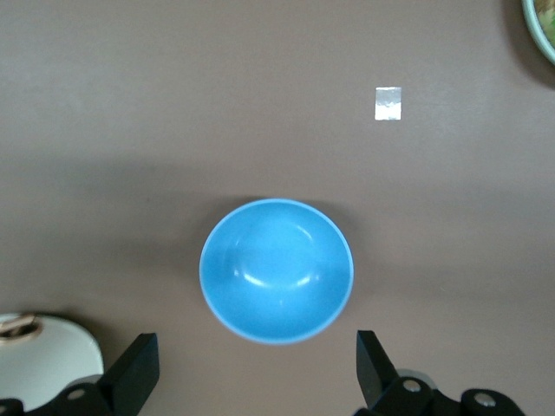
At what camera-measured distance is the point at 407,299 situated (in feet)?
1.17

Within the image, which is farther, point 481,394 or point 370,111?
point 370,111

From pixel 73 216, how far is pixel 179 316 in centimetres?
15.0

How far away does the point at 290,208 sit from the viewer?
0.970ft

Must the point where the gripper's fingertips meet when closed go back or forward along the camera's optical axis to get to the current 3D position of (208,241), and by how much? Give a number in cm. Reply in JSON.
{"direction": "forward", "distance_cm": 11.8}

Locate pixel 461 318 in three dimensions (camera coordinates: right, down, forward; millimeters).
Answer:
(196, 115, 359)

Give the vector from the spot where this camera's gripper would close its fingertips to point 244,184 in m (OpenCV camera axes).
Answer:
(-0.025, -0.089, 0.167)

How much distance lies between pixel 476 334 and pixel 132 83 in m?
0.44

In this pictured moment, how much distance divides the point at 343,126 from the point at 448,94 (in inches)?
4.05

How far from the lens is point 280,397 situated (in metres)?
0.38

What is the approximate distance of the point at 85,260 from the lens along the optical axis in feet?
1.14

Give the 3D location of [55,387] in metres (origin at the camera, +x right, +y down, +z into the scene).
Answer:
(-0.200, 0.157, 0.297)

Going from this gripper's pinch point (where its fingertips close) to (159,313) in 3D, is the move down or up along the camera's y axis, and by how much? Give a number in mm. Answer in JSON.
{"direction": "down", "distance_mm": 47}

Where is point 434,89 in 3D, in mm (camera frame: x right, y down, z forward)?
(145, -115, 314)

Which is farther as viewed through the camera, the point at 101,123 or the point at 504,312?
the point at 504,312

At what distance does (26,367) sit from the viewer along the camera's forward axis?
0.29m

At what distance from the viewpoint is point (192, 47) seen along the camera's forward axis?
307 millimetres

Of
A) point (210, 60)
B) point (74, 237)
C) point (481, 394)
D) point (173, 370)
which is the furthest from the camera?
point (173, 370)

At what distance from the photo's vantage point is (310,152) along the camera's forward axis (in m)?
0.33

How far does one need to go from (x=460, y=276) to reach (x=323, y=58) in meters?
0.26

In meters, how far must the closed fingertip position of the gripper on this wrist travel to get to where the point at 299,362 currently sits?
0.23

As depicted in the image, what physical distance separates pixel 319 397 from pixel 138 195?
0.973ft

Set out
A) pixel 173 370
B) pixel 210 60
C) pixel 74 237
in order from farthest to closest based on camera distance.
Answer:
pixel 173 370 → pixel 74 237 → pixel 210 60

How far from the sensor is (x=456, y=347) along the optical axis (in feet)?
1.20

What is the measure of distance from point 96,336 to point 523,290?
462 millimetres

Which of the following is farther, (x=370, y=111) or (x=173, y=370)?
(x=173, y=370)

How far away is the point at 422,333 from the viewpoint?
363mm
